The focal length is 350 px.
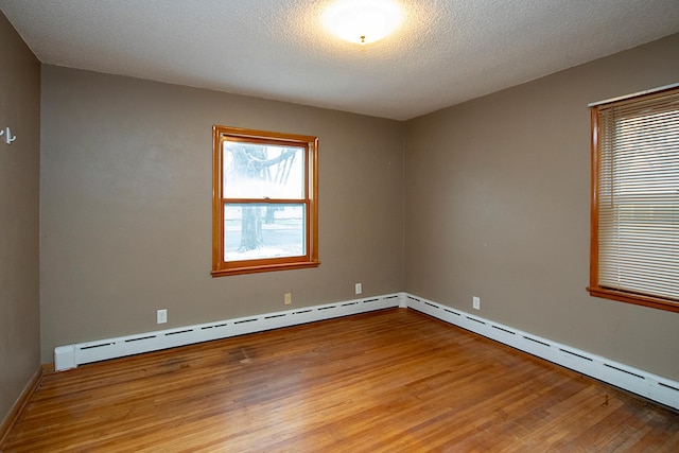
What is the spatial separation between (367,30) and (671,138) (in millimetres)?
2162

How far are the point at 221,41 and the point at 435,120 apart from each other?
8.68 ft

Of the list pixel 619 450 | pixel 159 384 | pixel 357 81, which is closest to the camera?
pixel 619 450

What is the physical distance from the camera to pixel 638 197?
250 centimetres

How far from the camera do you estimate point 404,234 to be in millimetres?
4691

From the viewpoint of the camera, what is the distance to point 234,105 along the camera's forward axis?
3539 mm

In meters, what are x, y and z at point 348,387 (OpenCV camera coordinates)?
(0.07, 1.21, 2.60)

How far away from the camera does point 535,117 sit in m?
3.12

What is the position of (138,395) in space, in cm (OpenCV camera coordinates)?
(-145, 121, 249)

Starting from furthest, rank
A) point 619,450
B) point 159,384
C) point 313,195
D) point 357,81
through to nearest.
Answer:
point 313,195 → point 357,81 → point 159,384 → point 619,450

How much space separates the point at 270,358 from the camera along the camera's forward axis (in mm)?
3107

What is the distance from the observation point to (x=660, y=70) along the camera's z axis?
2.36m

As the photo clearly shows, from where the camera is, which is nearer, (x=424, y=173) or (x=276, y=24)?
(x=276, y=24)

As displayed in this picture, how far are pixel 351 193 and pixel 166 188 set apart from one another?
206cm

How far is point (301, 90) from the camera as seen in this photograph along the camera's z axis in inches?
136

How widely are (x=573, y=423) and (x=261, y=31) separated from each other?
320 cm

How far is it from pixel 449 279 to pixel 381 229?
1051mm

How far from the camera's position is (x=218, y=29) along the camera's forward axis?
2244 millimetres

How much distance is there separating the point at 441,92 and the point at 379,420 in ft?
9.83

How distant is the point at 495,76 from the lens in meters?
3.06

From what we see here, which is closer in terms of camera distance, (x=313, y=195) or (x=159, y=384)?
(x=159, y=384)

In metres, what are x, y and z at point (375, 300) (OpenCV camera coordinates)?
(0.46, 0.96, 4.49)
